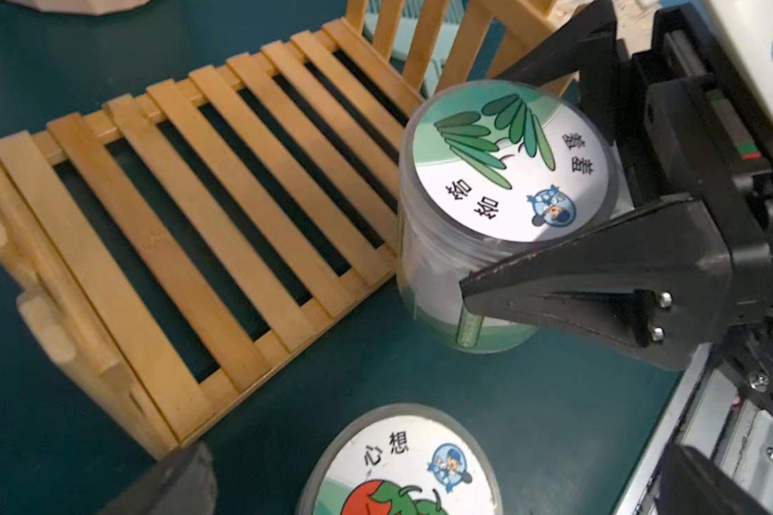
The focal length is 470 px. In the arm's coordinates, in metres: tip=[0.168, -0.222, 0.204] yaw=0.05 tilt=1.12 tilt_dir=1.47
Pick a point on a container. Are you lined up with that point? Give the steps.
Container: at (510, 173)
Going straight down, the gripper lands at: (349, 507)
Gap right in the image ≈ 0.035 m
Gap up in the image ≈ 0.089 m
Image right, in the arm's axes = (cos(yaw), sin(yaw)) = (cos(0.05), sin(0.05)) = (0.999, 0.050)
Image up, in the arm's axes = (-sin(yaw), cos(yaw)) = (-0.050, 0.999)
Move = gap right × image right + gap up × image up = 0.035 × (0.999, 0.050) + 0.089 × (-0.050, 0.999) = (0.031, 0.091) m
New position = tip + move = (0.168, -0.222) + (0.031, 0.091) = (0.199, -0.131) m
Length of the move = √(0.031² + 0.091²) = 0.096 m
Lined up (within 0.02 m)? 0.096 ≥ 0.02, so no
